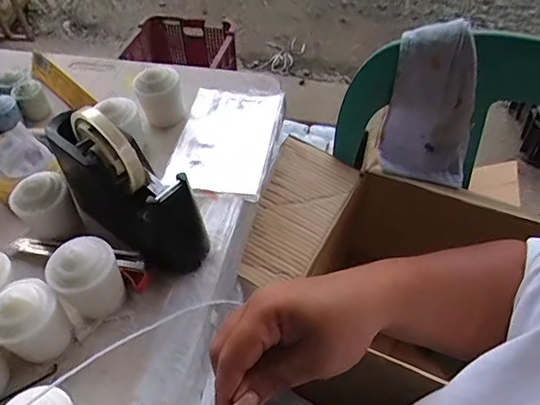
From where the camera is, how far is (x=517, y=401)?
0.23 metres

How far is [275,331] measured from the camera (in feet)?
0.86

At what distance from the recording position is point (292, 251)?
606mm

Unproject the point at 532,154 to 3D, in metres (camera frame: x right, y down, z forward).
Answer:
(0.917, -0.167, 1.628)

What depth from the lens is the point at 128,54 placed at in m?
1.70

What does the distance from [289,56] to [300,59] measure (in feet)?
0.16

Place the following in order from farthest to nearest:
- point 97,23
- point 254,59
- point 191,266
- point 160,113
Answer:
point 97,23 > point 254,59 > point 160,113 > point 191,266

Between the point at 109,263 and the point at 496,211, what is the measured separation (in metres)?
0.51

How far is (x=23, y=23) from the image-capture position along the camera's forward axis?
80.56 inches

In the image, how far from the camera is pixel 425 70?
27.22 inches

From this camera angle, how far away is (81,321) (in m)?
0.43

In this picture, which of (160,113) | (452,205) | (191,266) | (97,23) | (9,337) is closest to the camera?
(9,337)

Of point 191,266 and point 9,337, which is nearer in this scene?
point 9,337

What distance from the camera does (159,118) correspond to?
0.60m

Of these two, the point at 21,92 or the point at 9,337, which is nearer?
the point at 9,337

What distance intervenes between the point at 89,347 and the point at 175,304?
0.08 m

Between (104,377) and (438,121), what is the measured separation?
1.912 ft

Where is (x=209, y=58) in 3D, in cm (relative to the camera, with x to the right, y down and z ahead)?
(-22.9, -54.7, 176.2)

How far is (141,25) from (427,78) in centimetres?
135.6

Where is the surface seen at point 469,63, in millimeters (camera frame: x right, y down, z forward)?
(287, -199, 667)

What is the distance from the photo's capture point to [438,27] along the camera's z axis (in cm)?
61.0

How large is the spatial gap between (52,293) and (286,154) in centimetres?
39.7

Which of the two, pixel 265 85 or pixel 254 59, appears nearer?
pixel 265 85
